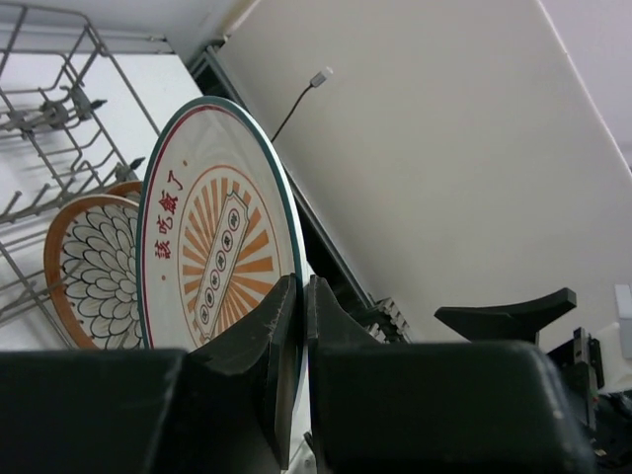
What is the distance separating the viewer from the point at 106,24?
2.180 ft

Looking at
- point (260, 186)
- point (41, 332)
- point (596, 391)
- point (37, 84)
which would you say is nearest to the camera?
point (260, 186)

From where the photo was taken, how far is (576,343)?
314 mm

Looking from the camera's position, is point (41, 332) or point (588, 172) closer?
point (41, 332)

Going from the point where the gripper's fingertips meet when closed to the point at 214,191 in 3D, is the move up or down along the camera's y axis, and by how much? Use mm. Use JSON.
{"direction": "up", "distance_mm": 41}

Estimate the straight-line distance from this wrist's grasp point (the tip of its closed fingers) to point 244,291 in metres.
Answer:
0.050

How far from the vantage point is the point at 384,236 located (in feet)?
3.099

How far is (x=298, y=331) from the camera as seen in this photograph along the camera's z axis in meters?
0.128

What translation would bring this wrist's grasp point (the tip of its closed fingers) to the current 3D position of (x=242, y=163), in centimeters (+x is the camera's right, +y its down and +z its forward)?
(-2.8, -5.2, 2.5)

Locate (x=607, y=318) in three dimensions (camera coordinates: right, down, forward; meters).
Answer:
(0.605, 0.171, 0.804)

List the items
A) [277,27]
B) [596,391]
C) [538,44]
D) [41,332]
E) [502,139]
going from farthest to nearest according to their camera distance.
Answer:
[277,27]
[502,139]
[538,44]
[41,332]
[596,391]

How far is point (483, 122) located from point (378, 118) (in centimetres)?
21.6

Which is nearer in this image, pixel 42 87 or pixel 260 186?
pixel 260 186

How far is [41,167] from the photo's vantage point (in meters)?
0.476

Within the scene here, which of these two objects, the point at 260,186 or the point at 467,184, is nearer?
the point at 260,186

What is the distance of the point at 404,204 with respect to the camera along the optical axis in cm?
89.6

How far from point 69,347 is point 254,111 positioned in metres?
0.707

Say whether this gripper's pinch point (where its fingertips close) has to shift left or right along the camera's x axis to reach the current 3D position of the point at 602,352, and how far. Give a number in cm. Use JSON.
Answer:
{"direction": "right", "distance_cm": 22.4}

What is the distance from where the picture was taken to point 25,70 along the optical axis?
1.642ft

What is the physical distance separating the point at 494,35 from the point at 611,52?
0.700 feet

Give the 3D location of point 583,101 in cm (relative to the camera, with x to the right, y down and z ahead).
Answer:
(47.7, -24.6, 69.3)

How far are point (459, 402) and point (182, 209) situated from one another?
193 millimetres

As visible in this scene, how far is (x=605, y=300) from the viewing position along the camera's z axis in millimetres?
793

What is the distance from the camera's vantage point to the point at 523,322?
1.163ft

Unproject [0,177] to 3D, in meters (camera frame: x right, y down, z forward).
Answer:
(-0.366, -0.069, 0.439)

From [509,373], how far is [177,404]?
2.9 centimetres

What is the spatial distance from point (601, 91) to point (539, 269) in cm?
36.4
